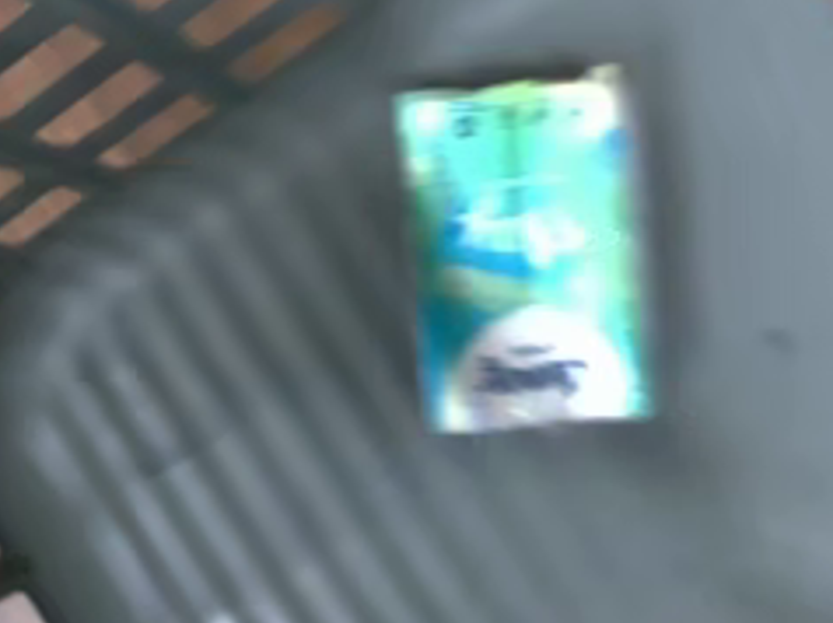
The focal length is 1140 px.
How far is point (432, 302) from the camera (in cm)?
24.6
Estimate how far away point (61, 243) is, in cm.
26.9
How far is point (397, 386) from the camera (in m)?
0.276
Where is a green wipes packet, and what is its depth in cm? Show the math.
Position in the image: (519, 148)
Edge pixels: (512, 82), (542, 424)
Span in the image = sqrt((542 - 512)**2 + (424 - 82)**2) = 343 px
True span ~ 7.3 cm
Depth = focal length * true span / span in the image = 1140 * 7.3 / 343 = 24.3 cm
